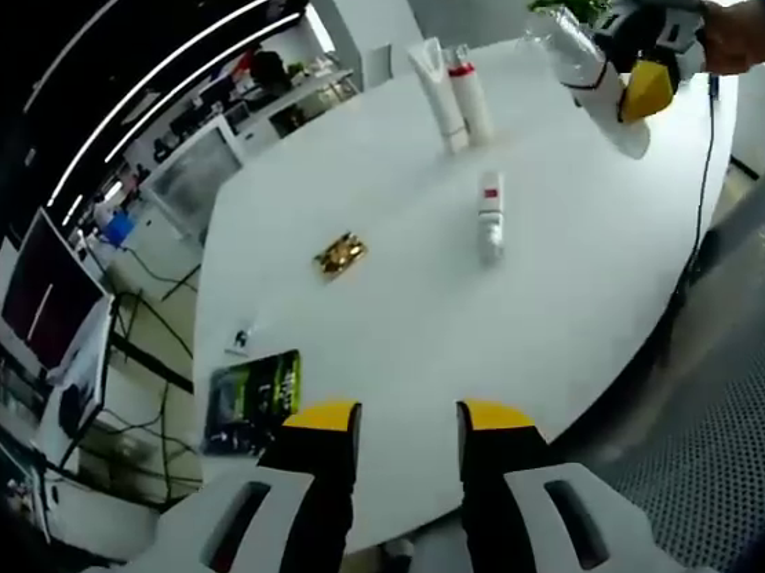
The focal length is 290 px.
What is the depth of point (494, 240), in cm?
26.3
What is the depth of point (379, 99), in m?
0.835
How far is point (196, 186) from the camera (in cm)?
94.5
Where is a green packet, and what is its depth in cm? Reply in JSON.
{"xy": [251, 401], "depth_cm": 26.7}
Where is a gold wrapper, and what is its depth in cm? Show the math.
Location: (339, 255)
Edge pixels: (321, 270), (358, 240)
Size in pixels = sqrt((358 - 321)^2 + (270 - 240)^2) = 48 px
Physical size: about 6.2 cm
Depth = focal length * physical size / size in pixels = 290 * 6.2 / 48 = 37.5 cm
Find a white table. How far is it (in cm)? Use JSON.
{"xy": [405, 299], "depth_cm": 28.6}
